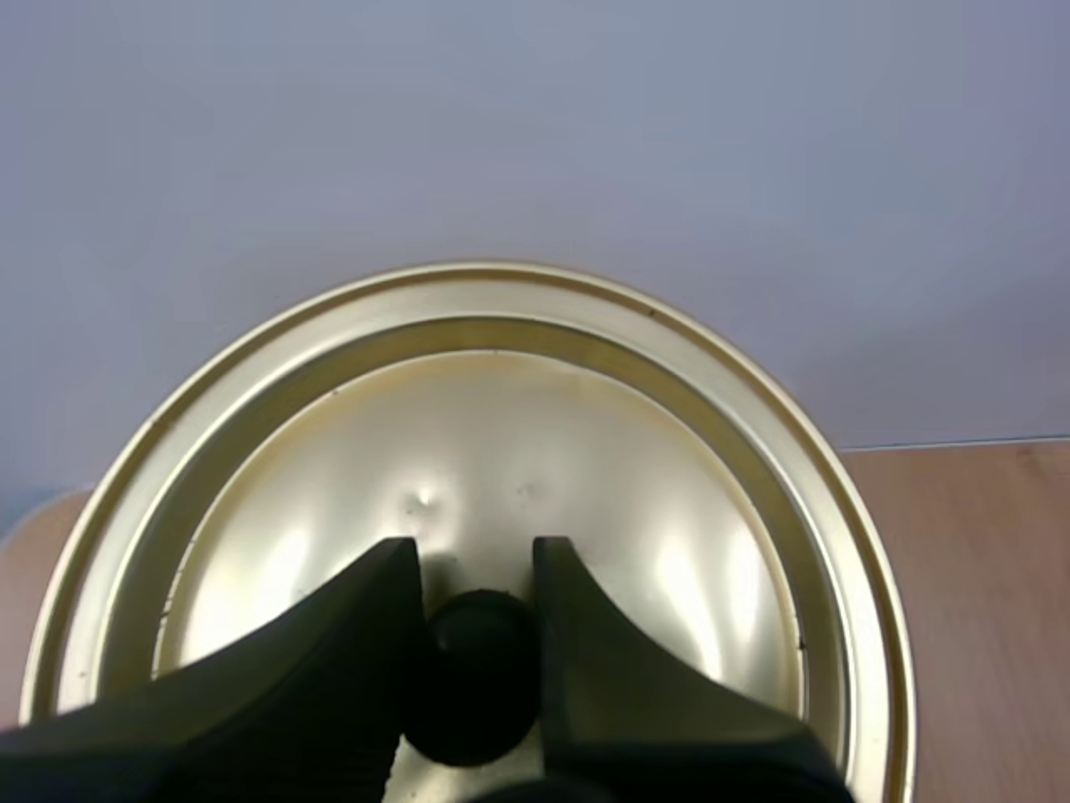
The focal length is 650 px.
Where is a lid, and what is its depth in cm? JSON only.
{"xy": [473, 409], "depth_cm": 15.3}
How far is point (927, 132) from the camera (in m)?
0.228
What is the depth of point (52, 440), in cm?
30.9
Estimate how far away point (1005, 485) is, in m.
0.346
